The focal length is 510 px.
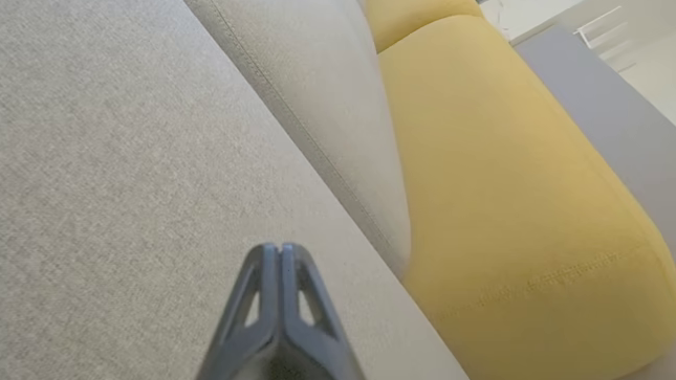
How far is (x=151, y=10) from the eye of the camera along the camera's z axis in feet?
1.085

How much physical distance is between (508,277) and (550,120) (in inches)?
15.78

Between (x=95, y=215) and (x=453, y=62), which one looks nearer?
(x=95, y=215)

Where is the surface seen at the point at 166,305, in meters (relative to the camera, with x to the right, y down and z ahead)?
(-0.073, 0.049, 0.209)

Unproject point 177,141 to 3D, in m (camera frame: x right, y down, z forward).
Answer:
(-0.088, -0.027, 0.274)

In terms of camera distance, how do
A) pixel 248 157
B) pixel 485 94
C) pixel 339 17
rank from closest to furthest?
1. pixel 248 157
2. pixel 339 17
3. pixel 485 94

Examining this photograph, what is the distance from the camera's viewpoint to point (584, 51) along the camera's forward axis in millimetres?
1692

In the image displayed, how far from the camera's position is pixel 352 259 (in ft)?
1.441

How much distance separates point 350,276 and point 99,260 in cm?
24.4

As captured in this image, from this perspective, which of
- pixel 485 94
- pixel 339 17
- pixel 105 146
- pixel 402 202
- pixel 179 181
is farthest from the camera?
pixel 485 94

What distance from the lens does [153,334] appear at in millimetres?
197

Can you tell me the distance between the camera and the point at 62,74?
0.218 metres

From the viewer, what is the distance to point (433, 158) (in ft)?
3.615

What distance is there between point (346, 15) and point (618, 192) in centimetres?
65.5

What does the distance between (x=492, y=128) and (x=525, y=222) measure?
29.6 cm

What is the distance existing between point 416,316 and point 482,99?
2.498 feet

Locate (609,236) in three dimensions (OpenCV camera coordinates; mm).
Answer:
(385, 67, 772)

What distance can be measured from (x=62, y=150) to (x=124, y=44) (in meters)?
0.103

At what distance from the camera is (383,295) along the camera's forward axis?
464 millimetres

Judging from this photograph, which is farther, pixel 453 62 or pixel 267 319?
pixel 453 62

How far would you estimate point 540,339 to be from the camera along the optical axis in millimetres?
813

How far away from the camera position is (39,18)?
22.3 centimetres

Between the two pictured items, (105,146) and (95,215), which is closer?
(95,215)
